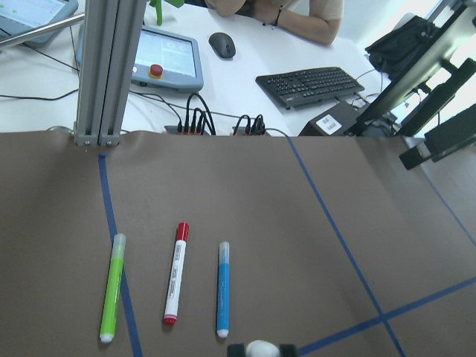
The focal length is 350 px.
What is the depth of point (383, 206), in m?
0.761
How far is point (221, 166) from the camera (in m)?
0.640
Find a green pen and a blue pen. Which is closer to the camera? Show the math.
Green pen: pixel (108, 323), depth ≈ 39.9 cm
Blue pen: pixel (224, 264), depth ≈ 50.6 cm
Compare the depths: 39.9 < 50.6
Answer: green pen
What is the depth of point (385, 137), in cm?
95.4
